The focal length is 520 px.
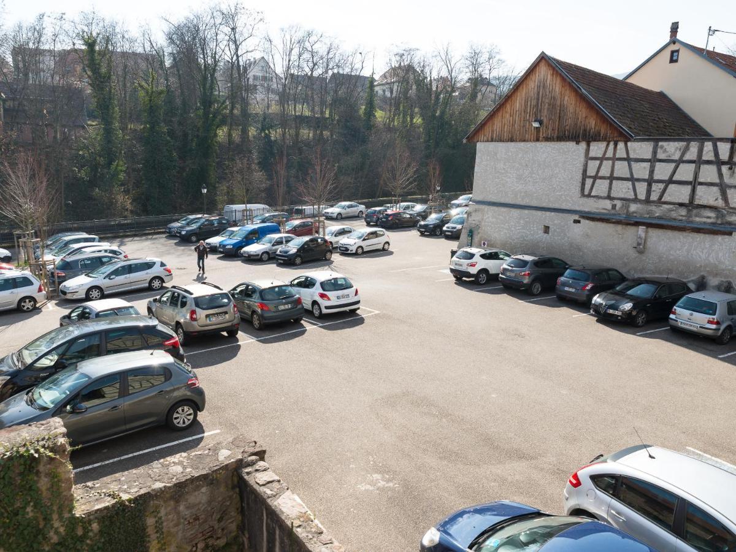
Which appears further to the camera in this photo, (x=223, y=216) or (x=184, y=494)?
(x=223, y=216)

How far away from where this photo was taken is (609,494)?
6309 millimetres

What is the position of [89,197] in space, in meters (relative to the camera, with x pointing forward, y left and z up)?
(42.41, 22.80, 6.40)

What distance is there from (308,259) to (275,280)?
10.7 metres

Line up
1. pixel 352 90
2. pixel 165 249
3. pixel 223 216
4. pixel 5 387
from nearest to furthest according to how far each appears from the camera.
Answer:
pixel 5 387 < pixel 165 249 < pixel 223 216 < pixel 352 90

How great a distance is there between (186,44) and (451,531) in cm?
5435

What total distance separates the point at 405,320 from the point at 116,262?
1219 cm

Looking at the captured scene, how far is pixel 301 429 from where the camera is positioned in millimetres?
9602

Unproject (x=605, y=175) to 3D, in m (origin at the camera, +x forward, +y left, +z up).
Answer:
(21.42, -9.82, 4.14)

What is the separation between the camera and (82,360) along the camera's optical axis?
9867mm

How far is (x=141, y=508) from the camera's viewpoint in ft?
19.9

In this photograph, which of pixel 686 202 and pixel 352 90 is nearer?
pixel 686 202

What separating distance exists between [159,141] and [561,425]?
4453 cm

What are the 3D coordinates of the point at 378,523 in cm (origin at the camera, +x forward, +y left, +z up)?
(705, -15, -337)

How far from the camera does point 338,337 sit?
1530 cm

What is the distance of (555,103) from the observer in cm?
2277

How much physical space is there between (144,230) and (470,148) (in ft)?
129

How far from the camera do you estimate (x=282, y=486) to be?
21.0 ft

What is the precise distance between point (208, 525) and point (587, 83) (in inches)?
896

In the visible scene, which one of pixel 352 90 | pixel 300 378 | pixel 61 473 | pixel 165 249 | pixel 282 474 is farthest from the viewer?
pixel 352 90

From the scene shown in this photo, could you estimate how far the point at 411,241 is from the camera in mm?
34031

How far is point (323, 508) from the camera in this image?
290 inches

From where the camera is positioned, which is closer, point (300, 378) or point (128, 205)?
point (300, 378)
